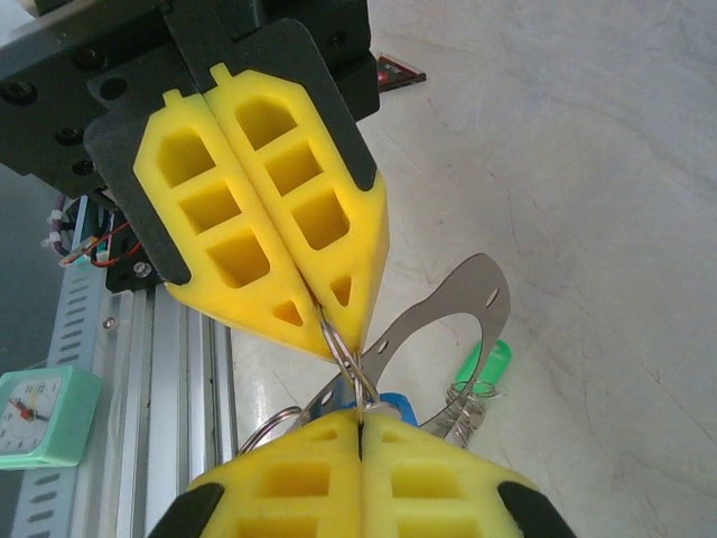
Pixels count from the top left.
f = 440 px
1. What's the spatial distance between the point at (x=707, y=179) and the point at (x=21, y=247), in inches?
23.1 inches
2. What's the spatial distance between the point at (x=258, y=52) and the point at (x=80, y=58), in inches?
1.5 inches
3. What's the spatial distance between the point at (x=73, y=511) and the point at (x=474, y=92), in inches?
18.0 inches
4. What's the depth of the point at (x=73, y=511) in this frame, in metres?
0.277 metres
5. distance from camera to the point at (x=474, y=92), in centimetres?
41.6 centimetres
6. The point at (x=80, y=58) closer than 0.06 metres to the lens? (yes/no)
no
